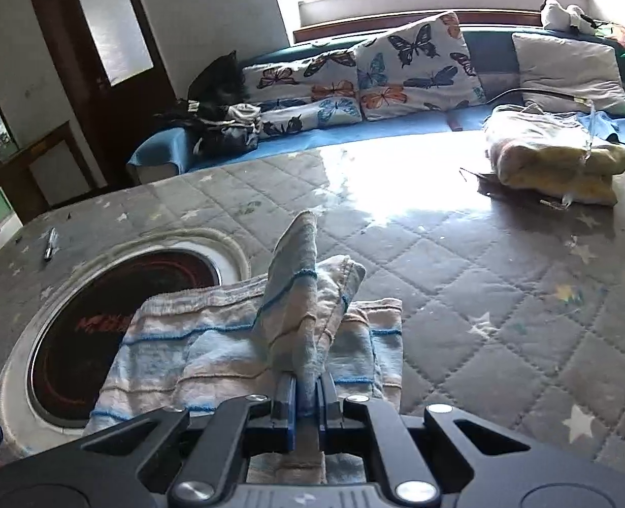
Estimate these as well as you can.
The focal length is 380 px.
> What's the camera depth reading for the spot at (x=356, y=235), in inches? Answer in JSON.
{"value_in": 13.9}
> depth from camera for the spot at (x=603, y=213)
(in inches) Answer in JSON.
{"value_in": 11.6}
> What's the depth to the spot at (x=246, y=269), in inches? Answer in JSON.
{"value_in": 13.7}
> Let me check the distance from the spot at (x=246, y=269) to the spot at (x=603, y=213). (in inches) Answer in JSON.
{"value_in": 14.3}
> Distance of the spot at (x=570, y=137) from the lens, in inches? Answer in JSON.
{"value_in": 13.2}
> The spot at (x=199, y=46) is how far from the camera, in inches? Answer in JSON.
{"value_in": 75.3}
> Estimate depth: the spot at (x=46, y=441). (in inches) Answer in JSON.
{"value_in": 9.1}
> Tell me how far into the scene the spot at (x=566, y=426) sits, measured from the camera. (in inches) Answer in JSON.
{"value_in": 6.3}
